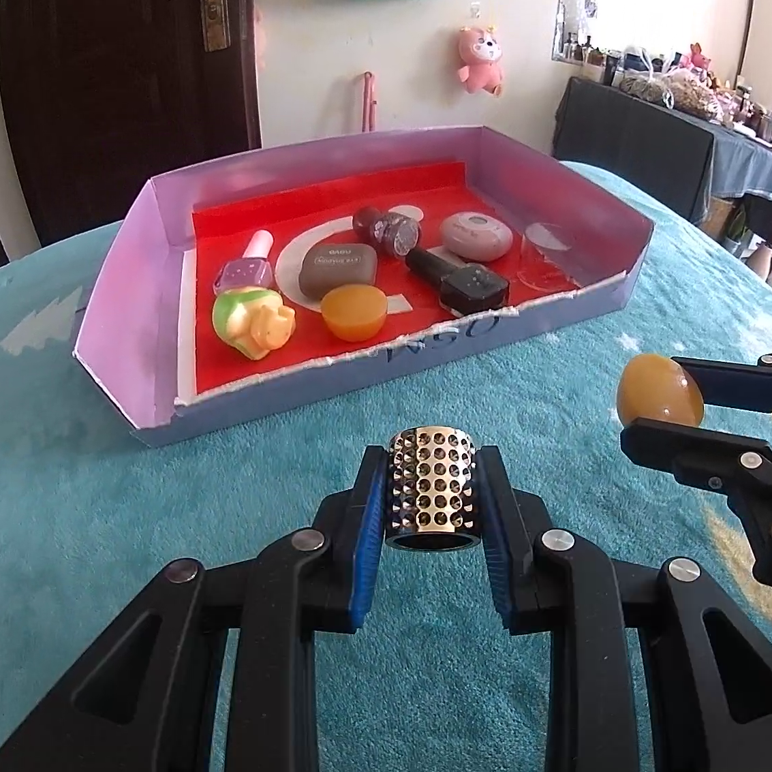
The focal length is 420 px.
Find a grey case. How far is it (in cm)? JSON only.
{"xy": [336, 267], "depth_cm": 25.2}
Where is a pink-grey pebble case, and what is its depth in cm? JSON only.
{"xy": [475, 236], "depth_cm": 28.0}
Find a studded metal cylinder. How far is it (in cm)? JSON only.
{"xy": [430, 486], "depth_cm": 10.2}
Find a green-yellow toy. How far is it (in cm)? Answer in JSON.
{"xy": [251, 322], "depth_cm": 19.6}
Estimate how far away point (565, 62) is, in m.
1.22
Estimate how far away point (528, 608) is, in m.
0.06
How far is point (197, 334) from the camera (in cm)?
22.8
